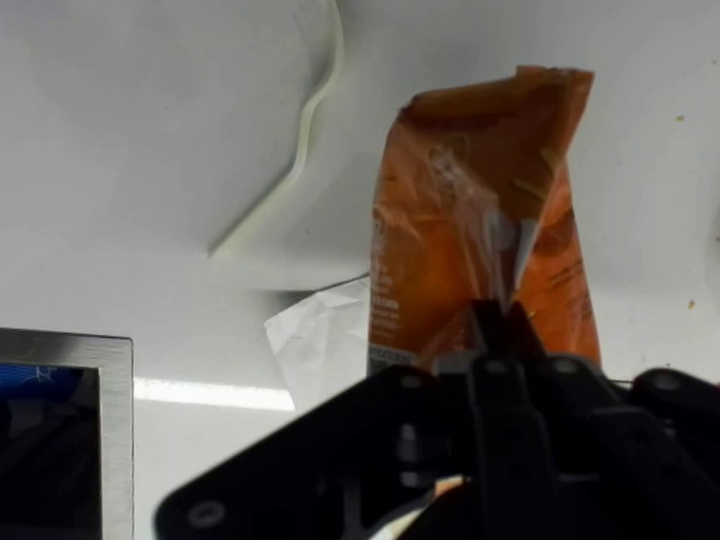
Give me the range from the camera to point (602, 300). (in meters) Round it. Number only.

0.31

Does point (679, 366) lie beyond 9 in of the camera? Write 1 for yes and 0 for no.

1

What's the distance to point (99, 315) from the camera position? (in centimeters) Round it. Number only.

32

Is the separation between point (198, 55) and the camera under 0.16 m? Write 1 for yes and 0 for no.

0

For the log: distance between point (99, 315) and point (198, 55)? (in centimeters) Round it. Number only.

14

